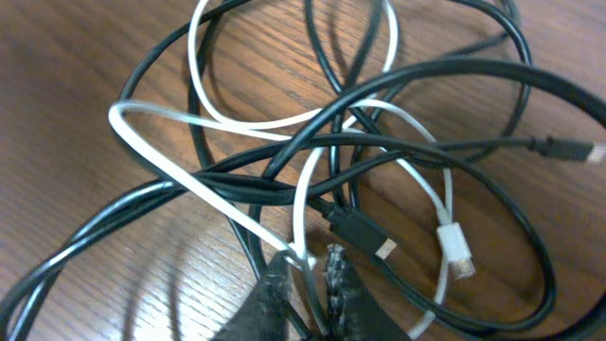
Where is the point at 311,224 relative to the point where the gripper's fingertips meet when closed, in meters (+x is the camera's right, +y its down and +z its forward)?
(0.006, -0.007, 0.061)

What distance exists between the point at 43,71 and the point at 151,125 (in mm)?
74

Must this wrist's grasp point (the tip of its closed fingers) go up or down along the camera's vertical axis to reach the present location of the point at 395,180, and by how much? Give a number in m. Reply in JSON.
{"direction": "up", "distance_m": 0.029}

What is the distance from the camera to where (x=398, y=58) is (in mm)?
185

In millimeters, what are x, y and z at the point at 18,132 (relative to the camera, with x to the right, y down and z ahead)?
(-153, -20, 165)

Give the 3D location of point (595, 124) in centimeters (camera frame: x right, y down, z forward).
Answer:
(17.1, -2.6, 17.7)

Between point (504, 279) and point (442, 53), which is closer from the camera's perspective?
point (504, 279)

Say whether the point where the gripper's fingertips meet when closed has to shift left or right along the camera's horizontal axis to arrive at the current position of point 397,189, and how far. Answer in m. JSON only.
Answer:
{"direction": "right", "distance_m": 0.052}

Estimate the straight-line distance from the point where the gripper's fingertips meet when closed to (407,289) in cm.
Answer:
6.9

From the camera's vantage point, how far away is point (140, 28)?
185 millimetres

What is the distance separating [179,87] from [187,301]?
0.115 meters

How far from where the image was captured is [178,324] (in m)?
0.142

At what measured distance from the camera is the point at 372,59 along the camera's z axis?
0.184m

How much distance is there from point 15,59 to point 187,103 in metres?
0.106

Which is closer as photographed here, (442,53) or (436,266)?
(436,266)

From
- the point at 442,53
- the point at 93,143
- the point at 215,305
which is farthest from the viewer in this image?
the point at 442,53

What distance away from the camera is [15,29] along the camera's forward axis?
0.183 m

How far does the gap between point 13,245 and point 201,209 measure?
9.2 centimetres

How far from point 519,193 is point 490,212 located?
0.069 ft

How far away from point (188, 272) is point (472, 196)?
5.93 inches

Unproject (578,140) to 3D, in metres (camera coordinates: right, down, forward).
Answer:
(0.158, -0.016, 0.174)

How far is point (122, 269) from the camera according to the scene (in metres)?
0.148

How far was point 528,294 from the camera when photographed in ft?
0.492

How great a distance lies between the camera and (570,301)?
5.90 inches

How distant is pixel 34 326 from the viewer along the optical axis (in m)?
0.140

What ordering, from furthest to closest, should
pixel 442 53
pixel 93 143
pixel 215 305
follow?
pixel 442 53
pixel 93 143
pixel 215 305

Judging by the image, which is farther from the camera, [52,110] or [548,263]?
[52,110]
